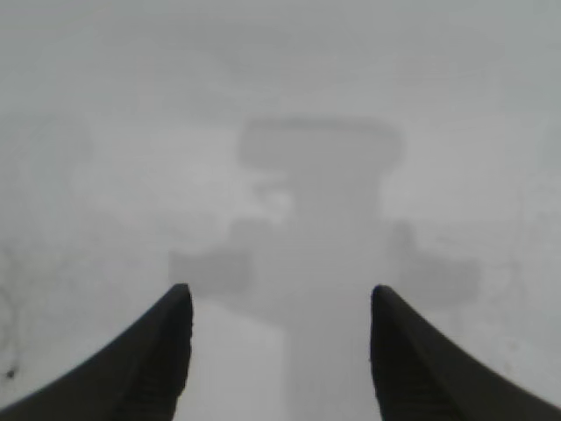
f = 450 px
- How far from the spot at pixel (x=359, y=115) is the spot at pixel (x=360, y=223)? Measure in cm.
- roughly 6.2 centimetres
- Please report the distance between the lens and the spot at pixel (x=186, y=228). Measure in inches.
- Roughly 10.6 inches.
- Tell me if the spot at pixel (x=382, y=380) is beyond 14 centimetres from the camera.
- no
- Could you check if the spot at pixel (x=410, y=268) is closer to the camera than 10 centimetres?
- no
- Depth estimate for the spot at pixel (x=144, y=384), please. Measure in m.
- Roughly 0.083 metres.
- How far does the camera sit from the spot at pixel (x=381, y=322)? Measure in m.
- The spot at pixel (x=381, y=322) sits about 0.109 metres away.
